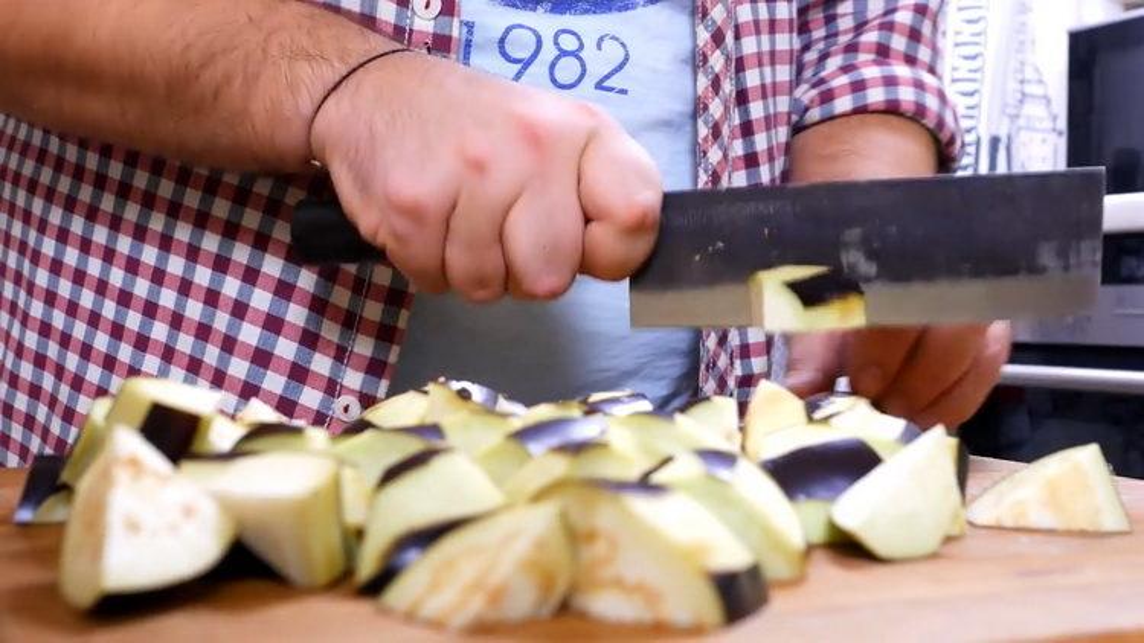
Question: Of the eggplant piece at 656,558 and the cleaver knife at 847,253, which one is farther from the camera?
Answer: cleaver knife

Question: Estimate the distance from the camera to the black beaded bracelet at 345,79. Use centimetres. Just the number.
Answer: 69.2

Question: So how far away from us is the spot at pixel 232,113 in this picture in centimetres? Just the number.
Answer: 71.0

